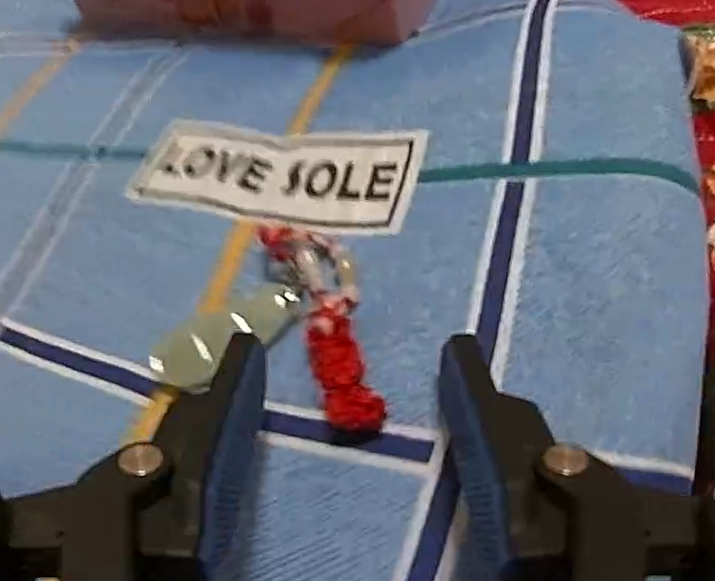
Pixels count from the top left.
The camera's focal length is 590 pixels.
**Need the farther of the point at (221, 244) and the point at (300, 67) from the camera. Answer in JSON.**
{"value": "point at (300, 67)"}

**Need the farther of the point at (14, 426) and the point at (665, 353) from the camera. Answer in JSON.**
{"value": "point at (14, 426)"}

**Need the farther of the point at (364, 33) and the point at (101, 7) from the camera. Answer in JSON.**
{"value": "point at (101, 7)"}

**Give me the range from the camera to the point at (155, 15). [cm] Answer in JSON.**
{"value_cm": 24.5}

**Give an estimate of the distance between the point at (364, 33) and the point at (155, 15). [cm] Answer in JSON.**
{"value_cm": 11.2}

